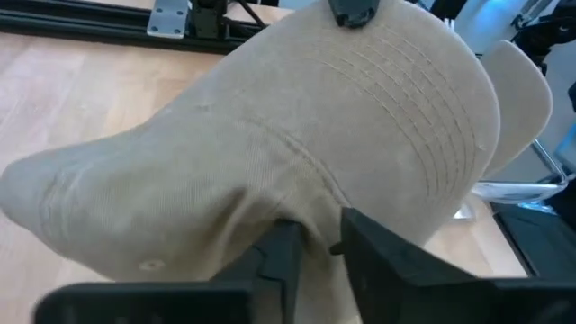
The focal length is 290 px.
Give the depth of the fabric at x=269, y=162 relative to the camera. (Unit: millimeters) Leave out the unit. 111
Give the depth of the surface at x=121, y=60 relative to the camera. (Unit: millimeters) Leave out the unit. 396
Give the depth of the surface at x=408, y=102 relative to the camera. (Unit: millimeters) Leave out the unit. 129
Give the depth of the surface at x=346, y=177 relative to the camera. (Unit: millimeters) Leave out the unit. 120
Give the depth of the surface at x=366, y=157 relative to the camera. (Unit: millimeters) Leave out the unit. 124
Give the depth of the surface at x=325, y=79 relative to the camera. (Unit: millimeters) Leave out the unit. 128
